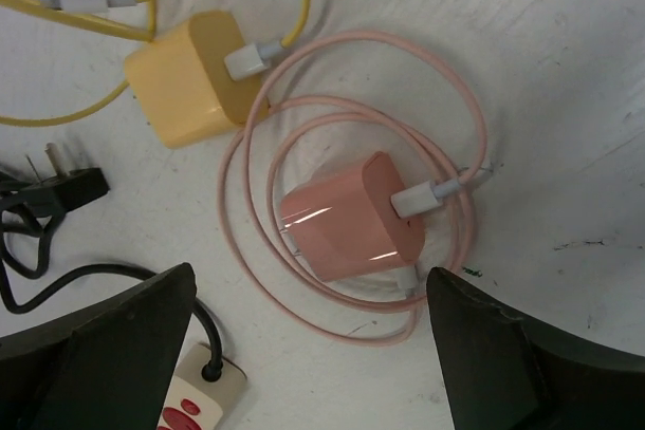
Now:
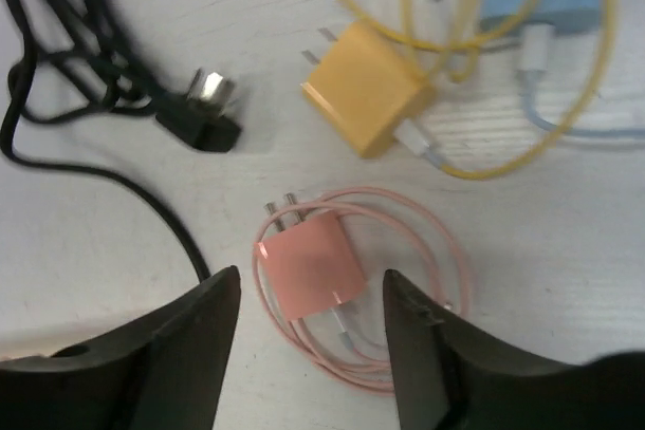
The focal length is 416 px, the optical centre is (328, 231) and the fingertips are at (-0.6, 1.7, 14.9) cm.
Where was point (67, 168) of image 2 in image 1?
[50, 289]
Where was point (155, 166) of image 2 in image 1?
[96, 242]
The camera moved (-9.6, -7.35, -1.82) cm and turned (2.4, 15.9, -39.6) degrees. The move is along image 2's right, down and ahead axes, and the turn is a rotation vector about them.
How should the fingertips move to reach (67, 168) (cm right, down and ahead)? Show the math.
Same point in image 1: (50, 289)
Lens distortion: small
Without the rotation = (50, 289) rotated by (-2.4, -15.9, 39.6) degrees = (-120, 35)
Disparity in x = -120 - 67 = -187 px
Pixels from centre = -120 - 328 = -448 px
Depth = (focal length · move right - pixels from centre · move ahead) / disparity = (416 · (-9.6) - (-448) · (-1.82)) / (-187) = (-3993.6 - 815.36) / (-187) = -4808.96 / (-187) = 25.7 cm
Right of the camera ≈ -16.4 cm
Down from the camera ≈ -3.9 cm
From the fingertips = (right, down, depth) - fingertips = (-16.4, -3.9, 25.7) - (-0.6, 1.7, 14.9) = (-15.8, -5.6, 10.8) cm
If I closed now, would that point be between the fingertips? no
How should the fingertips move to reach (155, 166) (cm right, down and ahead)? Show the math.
Same point in image 1: (96, 242)
Lens distortion: small
Without the rotation = (96, 242) rotated by (-2.4, -15.9, 39.6) degrees = (-21, 36)
Disparity in x = -21 - 155 = -176 px
Pixels from centre = -21 - 328 = -349 px
Depth = (focal length · move right - pixels from centre · move ahead) / disparity = (416 · (-9.6) - (-349) · (-1.82)) / (-176) = (-3993.6 - 635.18) / (-176) = -4628.78 / (-176) = 26.3 cm
Right of the camera = (x - centre x) · depth / focal length = (155 - 328) · 26.3 / 416 = -10.9 cm
Down from the camera = (y - centre y) · depth / focal length = (166 - 231) · 26.3 / 416 = -4.1 cm
From the fingertips = (right, down, depth) - fingertips = (-10.9, -4.1, 26.3) - (-0.6, 1.7, 14.9) = (-10.3, -5.8, 11.4) cm
If I closed now, would that point be between the fingertips? no
